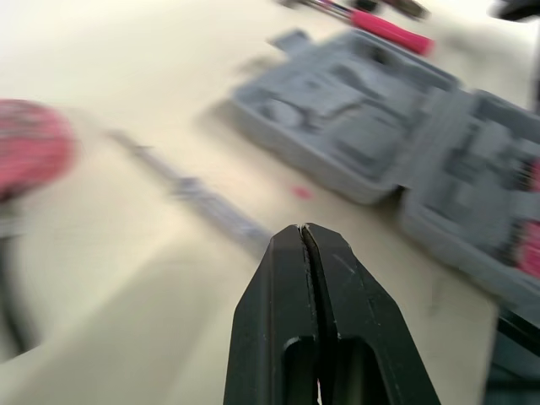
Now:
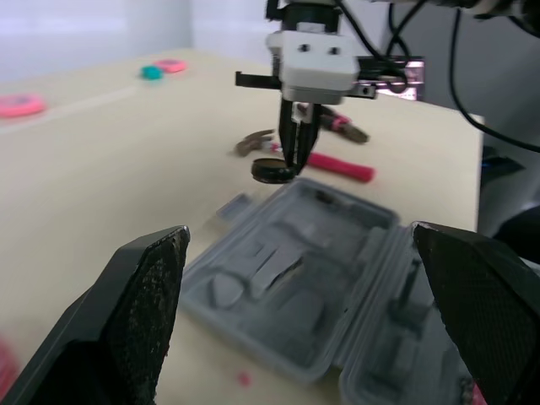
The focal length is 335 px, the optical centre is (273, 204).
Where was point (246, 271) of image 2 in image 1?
[304, 102]
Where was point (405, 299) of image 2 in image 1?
[464, 151]
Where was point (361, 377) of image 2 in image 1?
[426, 200]
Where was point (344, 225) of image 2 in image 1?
[401, 85]
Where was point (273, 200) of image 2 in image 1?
[330, 47]
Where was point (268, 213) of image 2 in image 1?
[323, 58]
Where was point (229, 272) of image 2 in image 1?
[285, 100]
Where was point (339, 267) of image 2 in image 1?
[397, 118]
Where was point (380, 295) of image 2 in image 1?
[442, 142]
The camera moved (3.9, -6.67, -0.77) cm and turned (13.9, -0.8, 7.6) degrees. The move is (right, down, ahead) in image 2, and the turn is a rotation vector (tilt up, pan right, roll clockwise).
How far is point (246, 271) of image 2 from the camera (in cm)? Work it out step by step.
Same point in image 1: (304, 102)
Lens distortion: small
Corrected for the turn = (304, 102) rotated by (-13.9, 0.8, -7.6) degrees = (299, 183)
Shift in y = 183 - 271 = -88 px
Pixels from centre = 183 - 204 = -21 px
Depth = (focal length * move down - pixels from centre * move ahead) / shift = (335 * (-6.67) - (-21) * (-0.77)) / (-88) = (-2234.45 - 16.17) / (-88) = -2250.62 / (-88) = 25.6 cm
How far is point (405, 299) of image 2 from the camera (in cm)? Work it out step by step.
Same point in image 1: (464, 151)
Lens distortion: small
Corrected for the turn = (464, 151) rotated by (-13.9, 0.8, -7.6) degrees = (464, 208)
Shift in y = 208 - 299 = -91 px
Pixels from centre = 208 - 204 = 4 px
Depth = (focal length * move down - pixels from centre * move ahead) / shift = (335 * (-6.67) - 4 * (-0.77)) / (-91) = (-2234.45 - (-3.08)) / (-91) = -2231.37 / (-91) = 24.5 cm
